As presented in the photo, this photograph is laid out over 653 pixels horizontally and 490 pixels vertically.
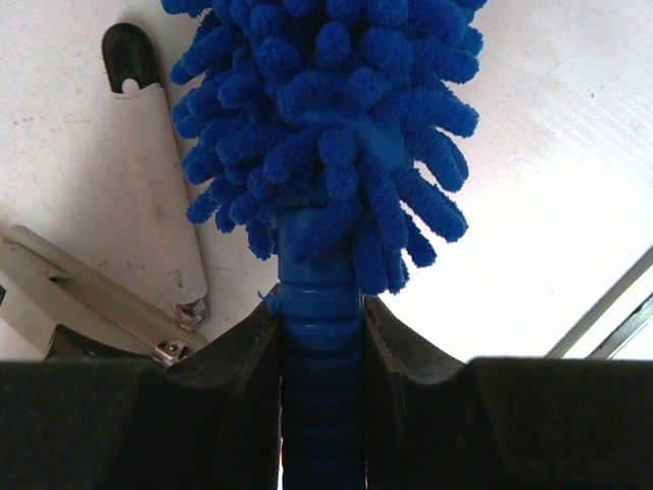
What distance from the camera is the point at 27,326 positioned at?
0.683ft

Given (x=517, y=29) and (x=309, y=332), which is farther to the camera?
(x=517, y=29)

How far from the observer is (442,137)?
110mm

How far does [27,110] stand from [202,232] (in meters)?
0.13

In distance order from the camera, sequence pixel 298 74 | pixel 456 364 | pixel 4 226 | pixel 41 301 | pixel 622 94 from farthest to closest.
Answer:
pixel 4 226
pixel 41 301
pixel 622 94
pixel 298 74
pixel 456 364

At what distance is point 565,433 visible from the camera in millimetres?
31

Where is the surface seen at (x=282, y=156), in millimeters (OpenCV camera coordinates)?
(-11, -21, 97)

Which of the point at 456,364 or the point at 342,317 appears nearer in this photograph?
the point at 456,364

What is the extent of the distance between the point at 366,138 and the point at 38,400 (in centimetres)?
8.7

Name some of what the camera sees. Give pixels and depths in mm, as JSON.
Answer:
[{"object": "duster", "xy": [327, 113], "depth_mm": 100}, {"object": "white table", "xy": [571, 153], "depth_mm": 193}]

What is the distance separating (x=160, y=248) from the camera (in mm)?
224

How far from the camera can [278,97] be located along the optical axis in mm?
100

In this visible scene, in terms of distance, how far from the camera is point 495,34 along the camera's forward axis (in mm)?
189

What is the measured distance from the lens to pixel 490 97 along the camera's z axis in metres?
0.20

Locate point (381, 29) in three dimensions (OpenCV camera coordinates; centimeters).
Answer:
(1.3, -5.2, 9.6)

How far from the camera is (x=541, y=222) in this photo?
0.20 m

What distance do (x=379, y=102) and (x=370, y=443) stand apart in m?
0.09

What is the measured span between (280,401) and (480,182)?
0.491 ft
